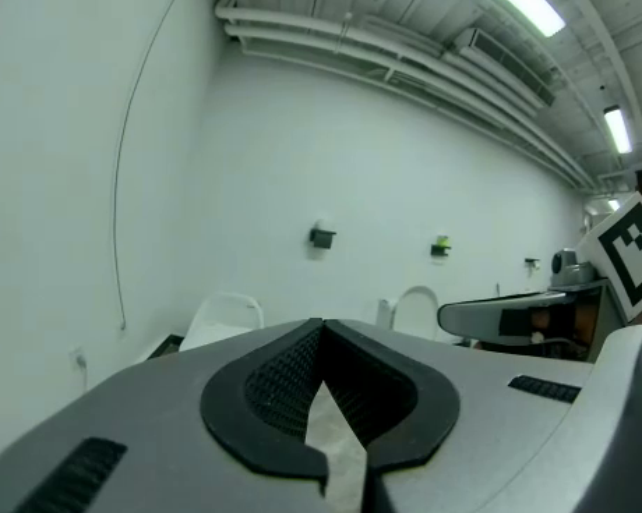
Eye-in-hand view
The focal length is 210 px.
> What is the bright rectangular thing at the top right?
It is a ceiling light.
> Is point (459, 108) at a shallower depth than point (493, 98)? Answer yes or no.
No.
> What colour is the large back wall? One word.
White
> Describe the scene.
A wide-angle view shows a white-walled room with exposed pipes and lights along the ceiling. Small dark holders are mounted on the wall, with white chairs below them. A grey surface with the dark jaws of a gripper fills the foreground.
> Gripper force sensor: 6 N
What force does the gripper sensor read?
The gripper force sensor reads 6 N.
